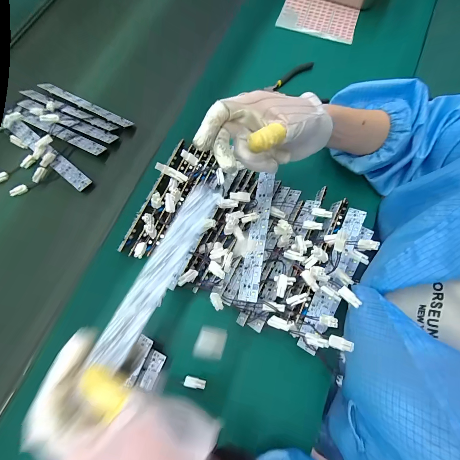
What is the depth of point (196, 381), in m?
0.299
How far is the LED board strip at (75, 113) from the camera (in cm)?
42.1
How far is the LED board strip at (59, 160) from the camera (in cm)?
40.0
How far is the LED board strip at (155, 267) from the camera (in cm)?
20.7
